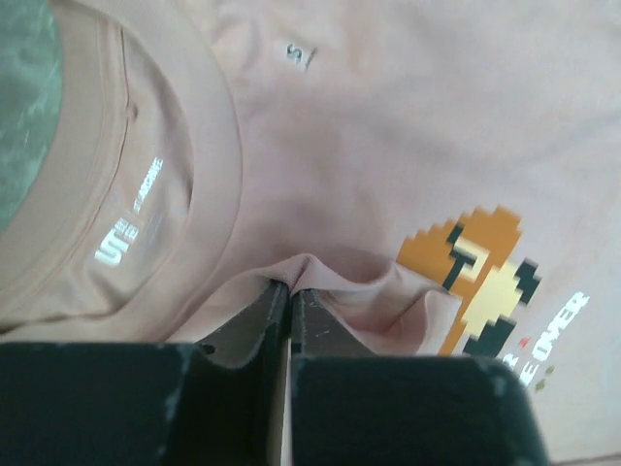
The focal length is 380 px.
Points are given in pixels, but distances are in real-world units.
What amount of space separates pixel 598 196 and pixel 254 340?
0.273m

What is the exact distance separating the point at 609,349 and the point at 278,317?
332mm

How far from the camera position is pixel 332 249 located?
21.2cm

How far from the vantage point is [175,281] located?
19.4cm

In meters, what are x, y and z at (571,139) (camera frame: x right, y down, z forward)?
(0.163, -0.060, 0.233)

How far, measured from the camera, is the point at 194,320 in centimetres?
19.2

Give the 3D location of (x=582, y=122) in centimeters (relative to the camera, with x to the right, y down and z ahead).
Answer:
(16.9, -7.0, 23.2)

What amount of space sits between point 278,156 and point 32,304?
0.451 ft

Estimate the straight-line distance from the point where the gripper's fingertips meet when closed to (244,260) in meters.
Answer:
0.059

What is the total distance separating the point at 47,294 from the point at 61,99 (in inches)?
3.56

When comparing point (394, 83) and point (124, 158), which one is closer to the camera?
point (124, 158)

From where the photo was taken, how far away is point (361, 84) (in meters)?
0.189

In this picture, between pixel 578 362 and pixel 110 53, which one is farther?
pixel 578 362

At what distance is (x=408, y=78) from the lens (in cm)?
19.5

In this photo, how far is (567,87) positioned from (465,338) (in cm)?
16.7

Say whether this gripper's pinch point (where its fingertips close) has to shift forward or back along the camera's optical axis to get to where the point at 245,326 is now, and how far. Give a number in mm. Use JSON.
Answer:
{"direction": "back", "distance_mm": 59}

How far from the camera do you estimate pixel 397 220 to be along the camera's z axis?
0.712ft

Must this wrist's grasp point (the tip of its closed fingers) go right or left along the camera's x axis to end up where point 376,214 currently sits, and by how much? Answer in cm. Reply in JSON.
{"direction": "right", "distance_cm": 4.4}

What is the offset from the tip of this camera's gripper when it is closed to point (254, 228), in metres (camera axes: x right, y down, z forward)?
(-0.022, -0.021, 0.047)

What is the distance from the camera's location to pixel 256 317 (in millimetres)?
95

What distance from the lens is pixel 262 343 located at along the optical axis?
80mm

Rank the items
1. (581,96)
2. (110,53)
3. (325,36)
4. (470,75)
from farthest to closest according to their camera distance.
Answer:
1. (581,96)
2. (470,75)
3. (325,36)
4. (110,53)

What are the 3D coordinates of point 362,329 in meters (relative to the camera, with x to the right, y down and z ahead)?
(0.031, 0.054, 0.220)

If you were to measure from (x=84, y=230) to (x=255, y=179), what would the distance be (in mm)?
83

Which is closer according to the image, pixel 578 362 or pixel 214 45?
pixel 214 45

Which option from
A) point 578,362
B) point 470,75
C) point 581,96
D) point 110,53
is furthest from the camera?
point 578,362

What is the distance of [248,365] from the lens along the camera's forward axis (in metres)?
0.060
